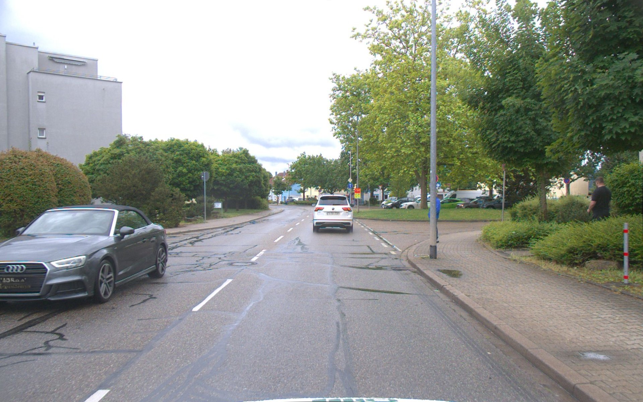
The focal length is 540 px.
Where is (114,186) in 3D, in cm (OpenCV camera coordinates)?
(-1078, -52, 2746)

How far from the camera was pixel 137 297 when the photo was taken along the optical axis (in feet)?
27.8

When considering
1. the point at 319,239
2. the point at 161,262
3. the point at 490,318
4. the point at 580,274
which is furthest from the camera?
the point at 319,239

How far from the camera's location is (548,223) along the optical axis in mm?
14851

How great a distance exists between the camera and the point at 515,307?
716cm

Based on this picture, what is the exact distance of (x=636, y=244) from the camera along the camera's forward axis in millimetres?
9783

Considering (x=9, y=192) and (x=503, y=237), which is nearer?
(x=503, y=237)

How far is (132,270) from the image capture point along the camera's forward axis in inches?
353

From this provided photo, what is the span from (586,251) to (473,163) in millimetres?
31438

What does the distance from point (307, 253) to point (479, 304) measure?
8.09 meters

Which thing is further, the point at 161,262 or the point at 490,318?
the point at 161,262

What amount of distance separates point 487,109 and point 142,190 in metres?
17.9

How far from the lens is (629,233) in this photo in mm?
10107

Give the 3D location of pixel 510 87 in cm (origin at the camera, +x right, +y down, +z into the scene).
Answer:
(573, -325, 1683)

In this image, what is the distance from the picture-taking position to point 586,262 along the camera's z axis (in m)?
10.7

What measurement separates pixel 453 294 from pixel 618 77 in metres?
4.93

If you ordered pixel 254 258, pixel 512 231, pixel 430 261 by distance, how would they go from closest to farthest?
pixel 430 261
pixel 254 258
pixel 512 231

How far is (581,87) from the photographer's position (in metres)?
10.0

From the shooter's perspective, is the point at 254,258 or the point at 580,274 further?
the point at 254,258

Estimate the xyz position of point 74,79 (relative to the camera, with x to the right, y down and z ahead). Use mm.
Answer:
(-20707, -9206, 44305)

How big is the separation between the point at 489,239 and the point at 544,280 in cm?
751

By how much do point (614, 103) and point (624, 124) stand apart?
0.41 metres

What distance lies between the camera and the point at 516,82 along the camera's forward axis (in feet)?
54.2
